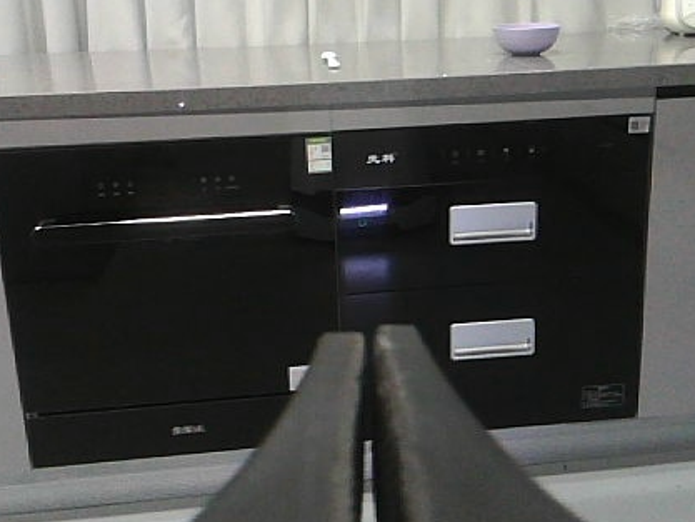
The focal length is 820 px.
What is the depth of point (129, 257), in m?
1.454
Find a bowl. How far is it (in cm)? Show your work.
Position in the image: (520, 37)
Opposite edges: (497, 39), (555, 39)
Apparent span = 555 − 497 = 58 px
Real span ≈ 11.2 cm
Distance from the camera = focal length × real span ÷ apparent span = 820 × 11.2 ÷ 58 = 158.3 cm
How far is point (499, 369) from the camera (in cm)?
157.6
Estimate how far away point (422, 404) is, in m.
0.093
